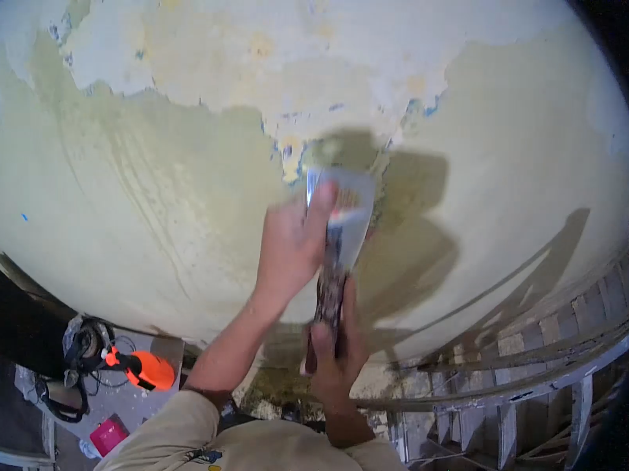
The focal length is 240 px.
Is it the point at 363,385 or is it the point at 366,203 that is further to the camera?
the point at 363,385

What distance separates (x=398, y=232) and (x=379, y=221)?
1.48 inches

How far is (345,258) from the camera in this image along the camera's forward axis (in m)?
0.220

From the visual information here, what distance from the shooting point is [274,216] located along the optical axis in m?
0.201

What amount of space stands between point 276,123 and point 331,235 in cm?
10.8

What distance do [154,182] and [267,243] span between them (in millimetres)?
138

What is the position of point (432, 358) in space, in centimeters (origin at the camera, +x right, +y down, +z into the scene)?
(77.0, 76.1, 125.3)

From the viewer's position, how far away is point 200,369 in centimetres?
24.9

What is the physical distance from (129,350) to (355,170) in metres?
1.015

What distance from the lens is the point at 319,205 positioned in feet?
0.669

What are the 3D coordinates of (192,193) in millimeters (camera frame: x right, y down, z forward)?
(-124, -44, 223)

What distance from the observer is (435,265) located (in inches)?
14.31

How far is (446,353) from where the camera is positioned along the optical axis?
124.1 cm

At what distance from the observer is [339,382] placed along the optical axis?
0.211 metres

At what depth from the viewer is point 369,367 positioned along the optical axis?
4.329ft

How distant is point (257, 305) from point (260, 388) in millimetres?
1297

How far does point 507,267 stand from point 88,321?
146.3 centimetres

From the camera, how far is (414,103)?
159mm

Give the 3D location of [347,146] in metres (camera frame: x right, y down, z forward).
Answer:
(0.029, -0.074, 0.192)
